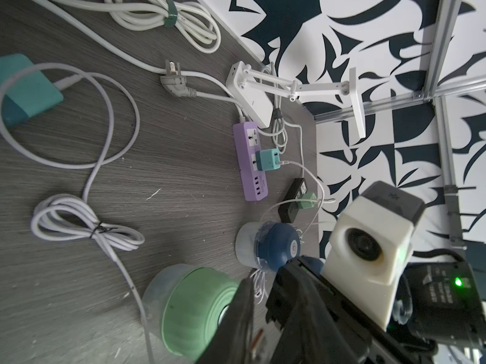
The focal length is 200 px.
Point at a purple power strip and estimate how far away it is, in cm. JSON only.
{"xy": [245, 133], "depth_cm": 41.1}
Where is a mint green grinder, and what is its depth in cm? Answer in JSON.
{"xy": [189, 293], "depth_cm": 22.1}
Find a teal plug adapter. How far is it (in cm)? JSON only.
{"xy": [33, 95], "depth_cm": 16.7}
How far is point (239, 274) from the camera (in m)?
0.415
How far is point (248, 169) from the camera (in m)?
0.420
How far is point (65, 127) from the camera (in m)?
0.207
